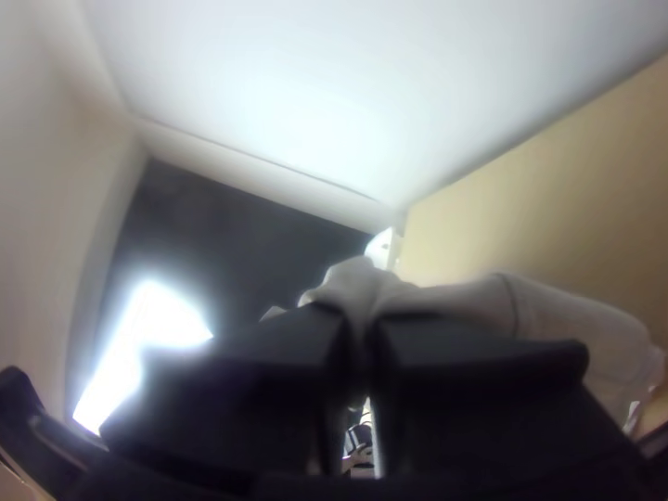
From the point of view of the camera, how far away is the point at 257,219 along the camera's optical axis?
6.149ft

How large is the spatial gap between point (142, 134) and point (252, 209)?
80.4 centimetres

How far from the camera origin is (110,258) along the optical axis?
1.607 m

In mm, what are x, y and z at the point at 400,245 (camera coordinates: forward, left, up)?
(1005, -211, 15)

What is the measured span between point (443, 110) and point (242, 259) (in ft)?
4.770

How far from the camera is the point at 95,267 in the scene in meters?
1.433

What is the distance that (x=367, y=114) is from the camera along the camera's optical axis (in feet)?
2.628

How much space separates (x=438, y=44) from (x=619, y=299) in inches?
21.06

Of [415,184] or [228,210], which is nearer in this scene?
[415,184]

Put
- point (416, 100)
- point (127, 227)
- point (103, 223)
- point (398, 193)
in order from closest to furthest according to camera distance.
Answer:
point (416, 100), point (398, 193), point (103, 223), point (127, 227)

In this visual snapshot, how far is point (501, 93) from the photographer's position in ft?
1.808

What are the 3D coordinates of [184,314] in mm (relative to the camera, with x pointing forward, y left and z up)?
(1025, 529, -234)

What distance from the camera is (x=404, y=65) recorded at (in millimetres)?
579

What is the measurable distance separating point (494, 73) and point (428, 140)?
330mm

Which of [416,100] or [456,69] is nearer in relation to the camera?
[456,69]

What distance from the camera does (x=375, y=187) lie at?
125.6cm

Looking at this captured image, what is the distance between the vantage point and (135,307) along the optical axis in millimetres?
970

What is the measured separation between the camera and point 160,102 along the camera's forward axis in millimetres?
1044

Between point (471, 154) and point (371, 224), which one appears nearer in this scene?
point (471, 154)

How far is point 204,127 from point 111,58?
1.661ft

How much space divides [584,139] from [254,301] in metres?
1.738

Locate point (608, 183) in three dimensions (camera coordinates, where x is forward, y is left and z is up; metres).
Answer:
(0.314, -0.379, 0.081)

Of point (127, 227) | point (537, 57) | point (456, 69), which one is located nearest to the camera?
point (537, 57)
